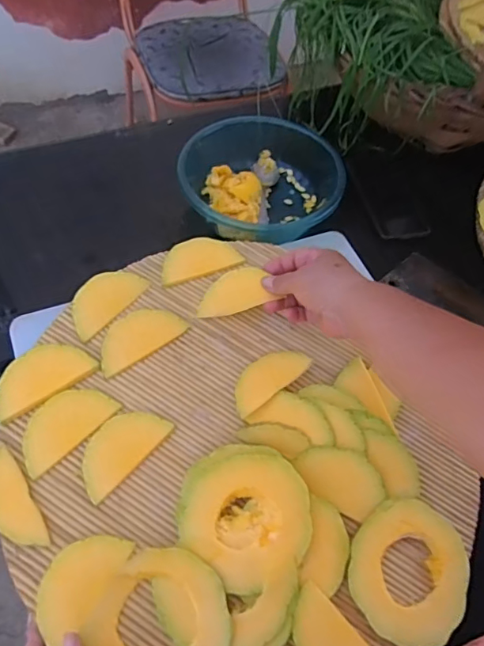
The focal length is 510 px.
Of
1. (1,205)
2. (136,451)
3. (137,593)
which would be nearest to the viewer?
(137,593)

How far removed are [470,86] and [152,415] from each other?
2.042ft

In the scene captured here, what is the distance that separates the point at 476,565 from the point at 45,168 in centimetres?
72.6

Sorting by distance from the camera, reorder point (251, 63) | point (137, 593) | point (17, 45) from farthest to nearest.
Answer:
point (17, 45) → point (251, 63) → point (137, 593)

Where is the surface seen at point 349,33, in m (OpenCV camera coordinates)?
(0.148, -0.399, 0.703)

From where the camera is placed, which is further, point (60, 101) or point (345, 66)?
point (60, 101)

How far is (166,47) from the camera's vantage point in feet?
3.681

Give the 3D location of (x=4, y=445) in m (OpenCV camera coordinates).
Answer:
(-0.210, 0.108, 0.449)

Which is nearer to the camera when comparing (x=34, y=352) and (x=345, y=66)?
(x=34, y=352)

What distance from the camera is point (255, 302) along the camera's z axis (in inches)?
20.79

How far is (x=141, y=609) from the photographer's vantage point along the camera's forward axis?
0.414 metres

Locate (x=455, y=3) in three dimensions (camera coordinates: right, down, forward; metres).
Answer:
(0.321, -0.481, 0.768)

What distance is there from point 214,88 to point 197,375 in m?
0.758

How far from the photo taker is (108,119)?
1480 mm

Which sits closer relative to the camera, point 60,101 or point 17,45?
point 17,45

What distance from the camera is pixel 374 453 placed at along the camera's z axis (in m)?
0.477

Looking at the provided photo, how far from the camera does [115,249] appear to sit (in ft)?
2.279

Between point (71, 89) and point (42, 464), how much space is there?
1331 mm

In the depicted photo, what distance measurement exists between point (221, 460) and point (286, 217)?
39.9cm

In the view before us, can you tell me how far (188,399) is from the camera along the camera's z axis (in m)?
0.499

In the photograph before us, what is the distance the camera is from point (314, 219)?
2.244ft

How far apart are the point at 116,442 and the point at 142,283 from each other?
6.77 inches

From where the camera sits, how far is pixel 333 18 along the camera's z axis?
701 millimetres
